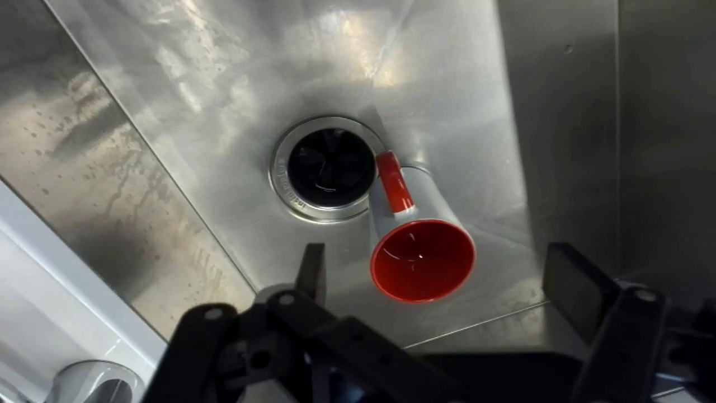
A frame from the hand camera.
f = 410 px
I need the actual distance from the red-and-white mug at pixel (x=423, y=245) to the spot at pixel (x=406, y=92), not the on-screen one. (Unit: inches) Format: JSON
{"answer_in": 5.6}
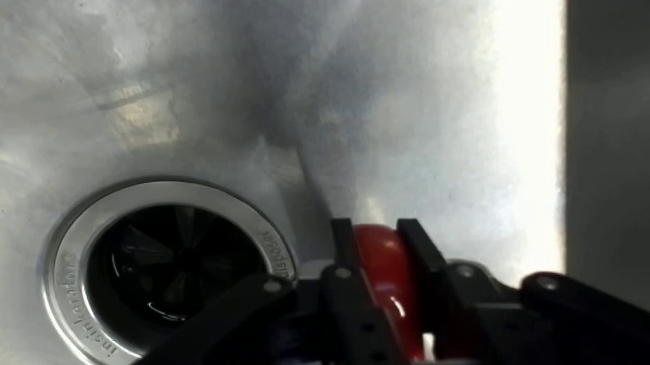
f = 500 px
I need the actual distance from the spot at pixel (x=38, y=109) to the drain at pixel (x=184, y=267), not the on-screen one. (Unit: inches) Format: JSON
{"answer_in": 4.2}
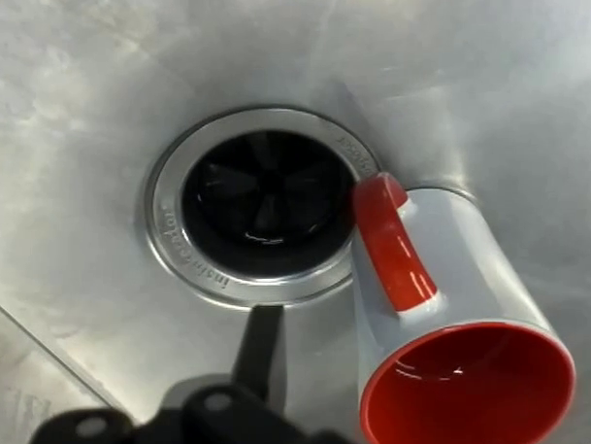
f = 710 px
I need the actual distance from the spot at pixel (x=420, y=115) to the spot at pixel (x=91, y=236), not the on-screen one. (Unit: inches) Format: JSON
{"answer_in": 6.5}
